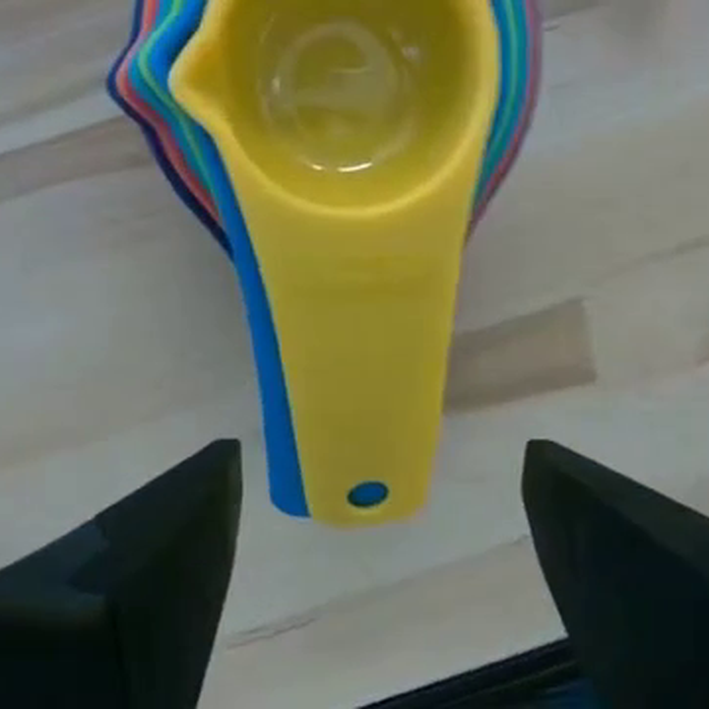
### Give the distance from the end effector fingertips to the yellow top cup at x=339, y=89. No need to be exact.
about 71 millimetres

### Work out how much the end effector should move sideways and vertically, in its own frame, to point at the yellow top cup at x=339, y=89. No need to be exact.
9 millimetres to the left / 62 millimetres up

